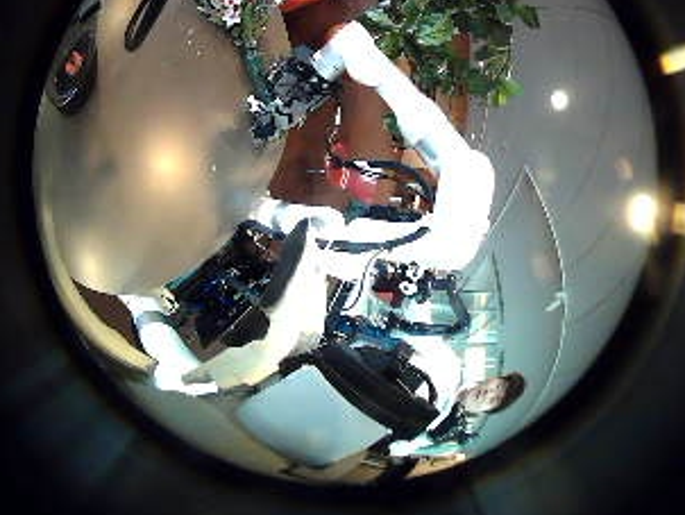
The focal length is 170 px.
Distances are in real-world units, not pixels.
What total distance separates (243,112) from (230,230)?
312 mm

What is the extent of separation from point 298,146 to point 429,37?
1489 mm

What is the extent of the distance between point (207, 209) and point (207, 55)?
35.9 cm

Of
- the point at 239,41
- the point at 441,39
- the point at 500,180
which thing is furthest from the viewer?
the point at 500,180

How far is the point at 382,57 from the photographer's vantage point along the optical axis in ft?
0.513

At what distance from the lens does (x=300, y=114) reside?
0.321 meters

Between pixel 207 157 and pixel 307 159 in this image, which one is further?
pixel 307 159

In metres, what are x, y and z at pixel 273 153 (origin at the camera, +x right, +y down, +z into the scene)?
(-0.217, -0.292, 0.427)

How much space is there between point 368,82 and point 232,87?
1.090ft

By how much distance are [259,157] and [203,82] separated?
0.825 ft

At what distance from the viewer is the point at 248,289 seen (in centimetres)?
41.6

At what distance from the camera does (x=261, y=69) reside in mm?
215

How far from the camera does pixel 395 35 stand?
0.300 m

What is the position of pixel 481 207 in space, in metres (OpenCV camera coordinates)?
(0.257, -0.062, 0.257)

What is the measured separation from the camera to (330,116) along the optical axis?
1679mm

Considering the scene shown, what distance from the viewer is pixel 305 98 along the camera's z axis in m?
0.290

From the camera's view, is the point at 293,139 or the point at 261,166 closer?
the point at 261,166

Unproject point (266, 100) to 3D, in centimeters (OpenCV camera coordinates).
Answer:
(-21.1, -37.3, 28.8)

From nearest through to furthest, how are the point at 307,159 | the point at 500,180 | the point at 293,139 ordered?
the point at 293,139 → the point at 307,159 → the point at 500,180

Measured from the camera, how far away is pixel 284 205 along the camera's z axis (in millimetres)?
471

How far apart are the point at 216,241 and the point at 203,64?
0.421 meters

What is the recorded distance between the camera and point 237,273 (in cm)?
44.9

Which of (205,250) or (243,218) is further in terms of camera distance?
(243,218)
